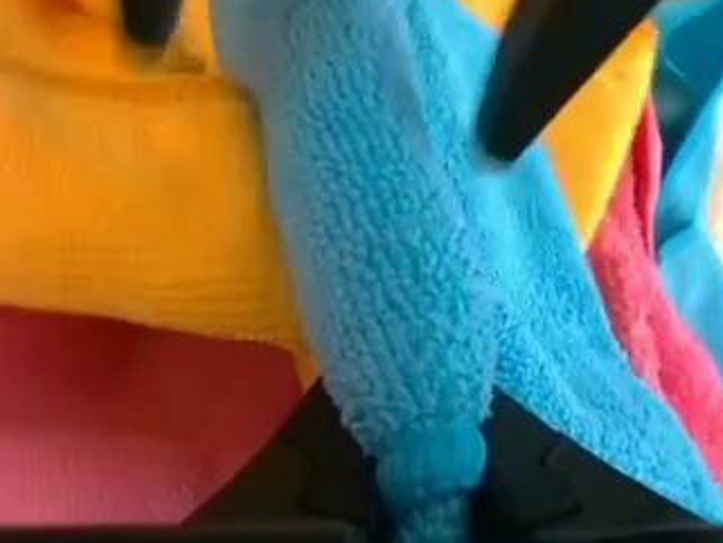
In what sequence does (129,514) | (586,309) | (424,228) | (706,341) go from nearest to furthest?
(424,228) < (129,514) < (586,309) < (706,341)

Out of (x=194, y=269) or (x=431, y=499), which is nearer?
(x=431, y=499)

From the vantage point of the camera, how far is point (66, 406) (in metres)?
0.126

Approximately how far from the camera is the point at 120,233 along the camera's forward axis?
0.101m

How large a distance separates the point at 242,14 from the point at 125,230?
3.8cm

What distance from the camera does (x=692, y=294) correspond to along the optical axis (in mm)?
271

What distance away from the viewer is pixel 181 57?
4.81 inches

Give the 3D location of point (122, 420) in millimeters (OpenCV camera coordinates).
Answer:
(-43, 26, 129)

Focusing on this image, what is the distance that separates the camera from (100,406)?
0.129m

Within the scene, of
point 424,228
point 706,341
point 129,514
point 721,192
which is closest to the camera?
point 424,228

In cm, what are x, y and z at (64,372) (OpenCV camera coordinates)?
(-5.3, 1.8, 12.8)

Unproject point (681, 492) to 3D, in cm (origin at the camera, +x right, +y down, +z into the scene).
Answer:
(5.4, 3.7, 12.6)

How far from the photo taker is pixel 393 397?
0.077m

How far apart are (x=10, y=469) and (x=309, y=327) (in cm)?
6.5

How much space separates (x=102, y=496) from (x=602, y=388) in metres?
0.089

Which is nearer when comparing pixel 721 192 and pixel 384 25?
pixel 384 25

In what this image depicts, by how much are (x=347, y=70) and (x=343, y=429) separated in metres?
0.049

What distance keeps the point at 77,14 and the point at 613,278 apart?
0.496 feet

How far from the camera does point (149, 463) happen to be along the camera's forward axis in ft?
0.418

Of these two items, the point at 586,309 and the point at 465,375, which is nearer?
the point at 465,375

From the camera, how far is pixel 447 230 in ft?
0.289

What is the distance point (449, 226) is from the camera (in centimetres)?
8.9

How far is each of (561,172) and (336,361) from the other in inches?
5.40
